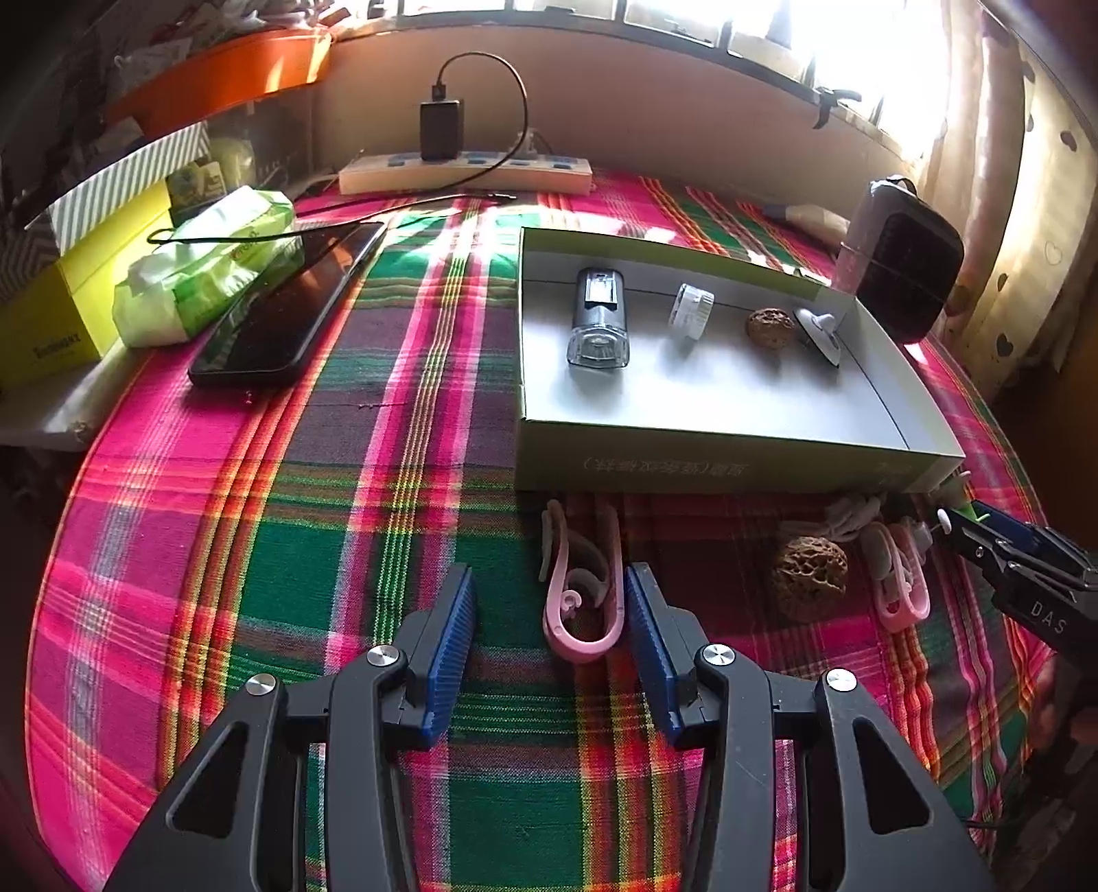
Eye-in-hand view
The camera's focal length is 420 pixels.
1. If the arm carries something sideways from the black phone at (265, 342) to the pink clip at (600, 583), which direction does it move across the picture, right or left? Format: JSON
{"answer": "right"}
2. A sideways reach starts at the pink clip at (600, 583) and ends at the black phone at (265, 342). Which image direction is that, left or right? Format: JSON
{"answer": "left"}
3. If this photo were flipped top-to-bottom, on which side of centre would the box at (722, 413) be: right or left? Format: JSON
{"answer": "right"}
